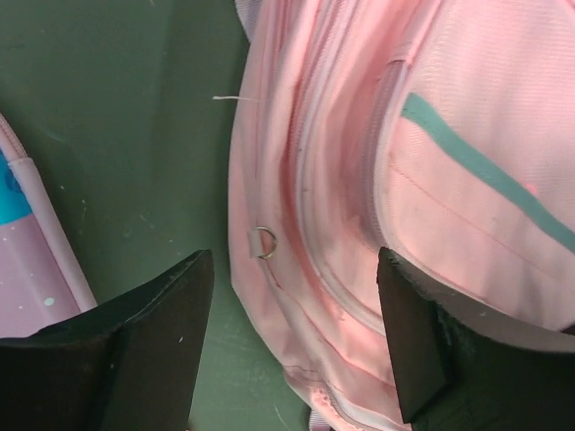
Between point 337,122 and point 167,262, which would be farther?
point 167,262

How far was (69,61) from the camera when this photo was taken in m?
0.20

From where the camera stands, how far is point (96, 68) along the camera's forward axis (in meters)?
0.20

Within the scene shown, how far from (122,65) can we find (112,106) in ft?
0.08

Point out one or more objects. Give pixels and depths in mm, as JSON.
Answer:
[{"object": "bag", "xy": [444, 170], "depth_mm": 181}, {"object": "pouch", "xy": [11, 259], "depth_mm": 162}]

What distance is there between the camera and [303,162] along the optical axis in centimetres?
15.4

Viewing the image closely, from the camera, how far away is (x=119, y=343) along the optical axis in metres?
0.07

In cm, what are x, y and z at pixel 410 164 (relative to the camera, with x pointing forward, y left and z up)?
(17.4, -5.6, 2.3)

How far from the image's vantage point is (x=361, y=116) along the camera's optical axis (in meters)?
0.16

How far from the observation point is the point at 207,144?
226mm

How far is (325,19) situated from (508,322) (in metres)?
0.12

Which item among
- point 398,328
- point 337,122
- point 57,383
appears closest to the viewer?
point 57,383

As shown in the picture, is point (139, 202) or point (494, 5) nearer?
point (494, 5)

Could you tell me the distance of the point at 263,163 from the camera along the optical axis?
0.16 m

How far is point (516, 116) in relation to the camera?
184mm

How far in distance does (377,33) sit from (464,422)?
13.8cm

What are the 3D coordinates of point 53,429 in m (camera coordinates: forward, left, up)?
(0.059, 0.036, -0.033)

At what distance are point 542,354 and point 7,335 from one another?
0.19 meters
